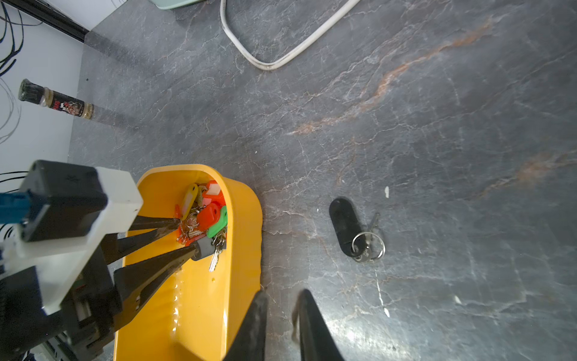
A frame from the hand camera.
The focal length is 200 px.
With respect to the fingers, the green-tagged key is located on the left.
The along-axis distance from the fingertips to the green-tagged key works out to 12 centimeters.
